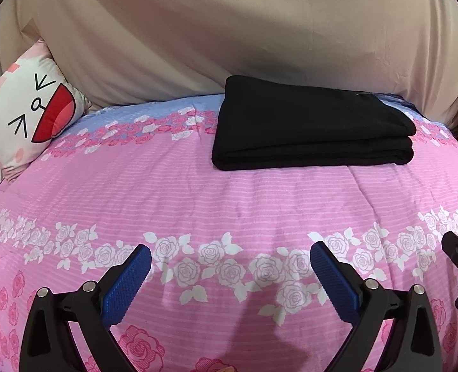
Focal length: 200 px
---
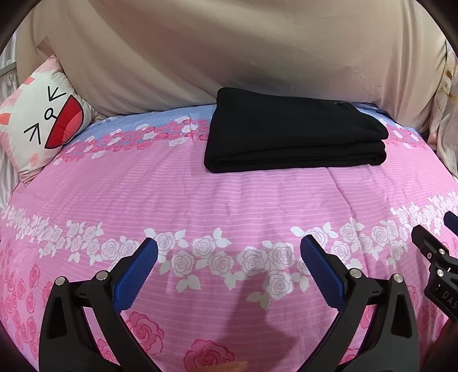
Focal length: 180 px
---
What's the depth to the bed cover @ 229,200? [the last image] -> Roughly 17.0 cm.
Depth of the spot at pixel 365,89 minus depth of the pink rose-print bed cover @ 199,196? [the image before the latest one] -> Around 15.7 cm deeper.
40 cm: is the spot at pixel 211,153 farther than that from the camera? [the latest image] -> no
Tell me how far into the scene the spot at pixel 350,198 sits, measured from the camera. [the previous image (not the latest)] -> That's 16.1 cm.
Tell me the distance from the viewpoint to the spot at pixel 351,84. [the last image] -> Its depth is about 29.9 cm.
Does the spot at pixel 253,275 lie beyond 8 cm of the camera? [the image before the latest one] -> yes
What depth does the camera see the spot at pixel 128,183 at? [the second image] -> The spot at pixel 128,183 sits about 20.3 cm away.
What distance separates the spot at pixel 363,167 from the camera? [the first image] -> I'd say 19.4 cm.
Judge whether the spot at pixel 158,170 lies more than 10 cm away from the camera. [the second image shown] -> yes
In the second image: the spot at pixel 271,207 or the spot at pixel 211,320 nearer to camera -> That's the spot at pixel 211,320.
